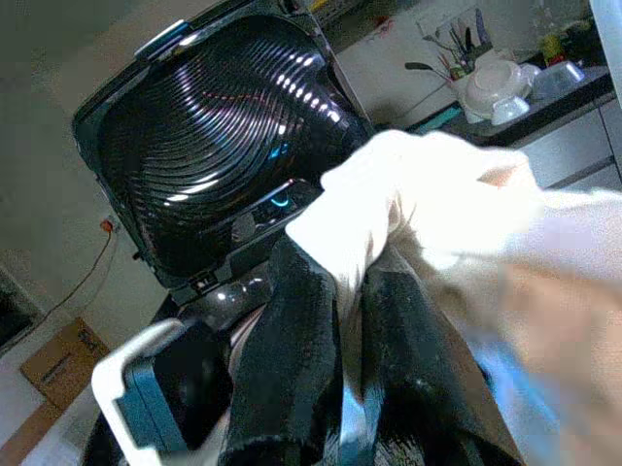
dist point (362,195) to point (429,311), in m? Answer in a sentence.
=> That's roughly 0.028 m.
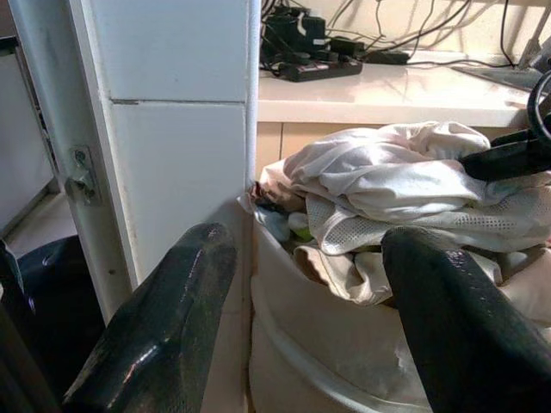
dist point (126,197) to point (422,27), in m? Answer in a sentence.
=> That's roughly 0.982 m.
